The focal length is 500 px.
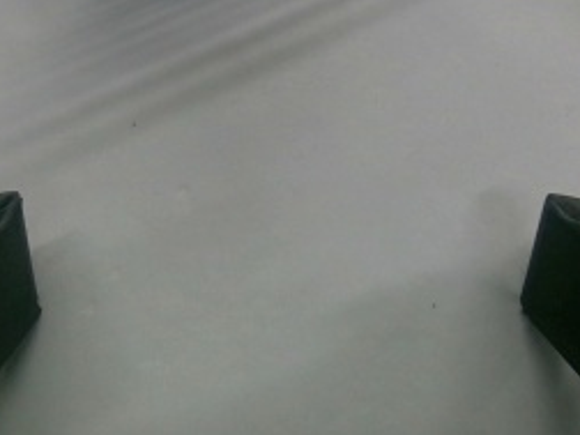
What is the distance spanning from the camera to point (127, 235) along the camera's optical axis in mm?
101

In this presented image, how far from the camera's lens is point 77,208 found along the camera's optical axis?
0.10m

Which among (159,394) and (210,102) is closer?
(159,394)

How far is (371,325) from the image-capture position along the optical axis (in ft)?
0.33

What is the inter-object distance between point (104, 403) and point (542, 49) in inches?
5.08

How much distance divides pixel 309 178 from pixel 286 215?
0.40 inches

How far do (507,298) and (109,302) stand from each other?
0.08 metres

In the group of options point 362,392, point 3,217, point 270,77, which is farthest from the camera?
point 270,77

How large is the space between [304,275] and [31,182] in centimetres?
6.2

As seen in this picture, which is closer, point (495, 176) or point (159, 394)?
point (159, 394)

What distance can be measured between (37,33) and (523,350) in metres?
0.13

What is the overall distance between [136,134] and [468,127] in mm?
76

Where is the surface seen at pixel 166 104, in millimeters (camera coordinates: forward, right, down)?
(113, -28, -26)

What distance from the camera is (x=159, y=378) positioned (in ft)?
0.30

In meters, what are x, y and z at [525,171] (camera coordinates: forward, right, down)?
(0.116, 0.052, -0.010)

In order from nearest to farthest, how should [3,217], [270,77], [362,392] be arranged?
[3,217]
[362,392]
[270,77]

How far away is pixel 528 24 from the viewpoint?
0.433 feet

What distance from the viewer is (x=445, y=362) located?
3.86 inches

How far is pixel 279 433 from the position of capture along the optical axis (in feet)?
0.30

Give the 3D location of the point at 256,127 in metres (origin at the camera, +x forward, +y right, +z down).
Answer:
(0.113, -0.008, -0.020)

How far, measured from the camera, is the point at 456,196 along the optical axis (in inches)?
4.39

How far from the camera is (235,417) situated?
0.297 ft

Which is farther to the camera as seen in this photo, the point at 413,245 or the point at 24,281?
the point at 413,245
